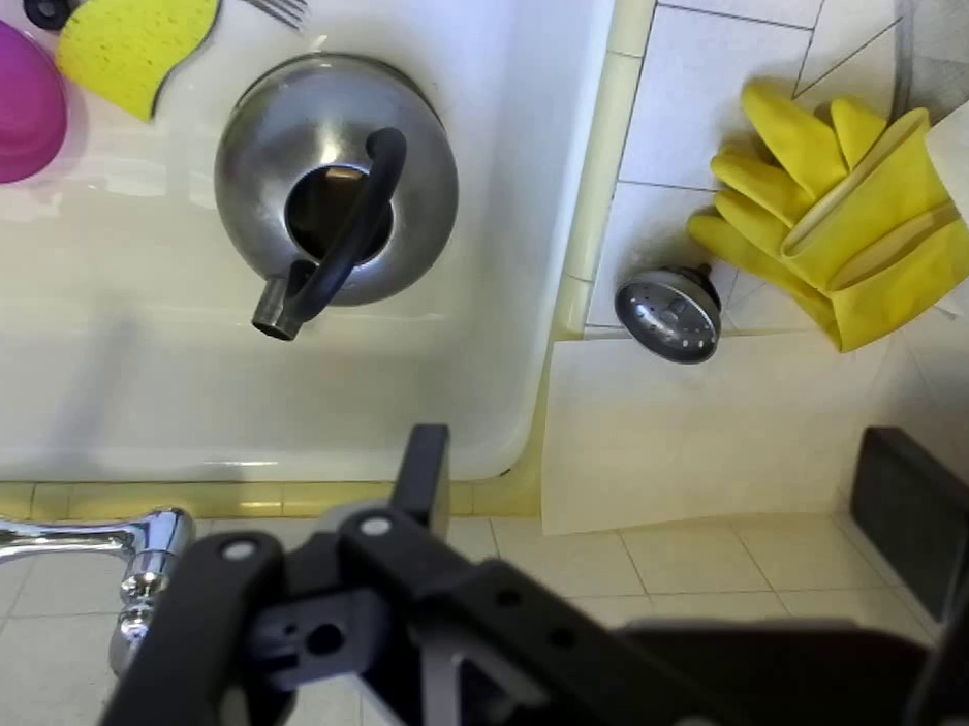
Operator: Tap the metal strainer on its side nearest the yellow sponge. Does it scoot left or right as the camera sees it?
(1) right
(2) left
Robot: 1
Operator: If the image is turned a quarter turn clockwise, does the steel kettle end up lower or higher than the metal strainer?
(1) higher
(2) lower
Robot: 1
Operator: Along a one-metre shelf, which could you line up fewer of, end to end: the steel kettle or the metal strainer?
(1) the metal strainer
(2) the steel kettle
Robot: 2
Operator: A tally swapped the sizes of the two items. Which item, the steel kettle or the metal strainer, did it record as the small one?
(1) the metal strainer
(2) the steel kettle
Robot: 2
